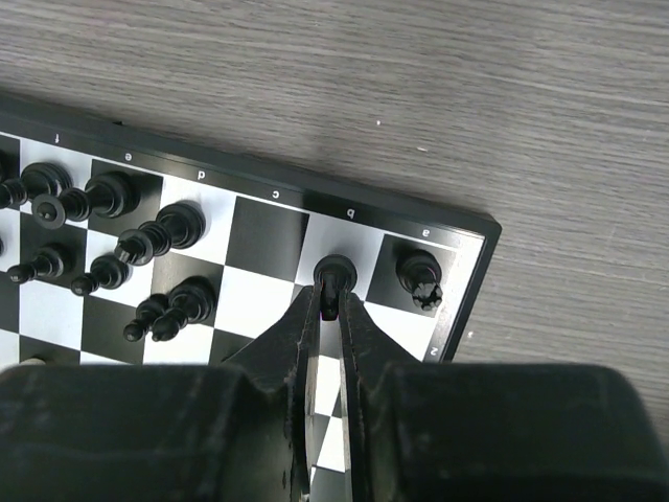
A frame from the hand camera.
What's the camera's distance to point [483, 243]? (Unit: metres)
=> 0.166 metres
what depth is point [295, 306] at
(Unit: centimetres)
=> 12.2 centimetres
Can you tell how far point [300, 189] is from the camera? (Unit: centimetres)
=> 16.6 centimetres
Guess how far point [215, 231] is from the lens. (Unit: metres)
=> 0.173 metres
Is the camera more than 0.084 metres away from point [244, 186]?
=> yes
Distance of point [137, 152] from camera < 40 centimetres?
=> yes
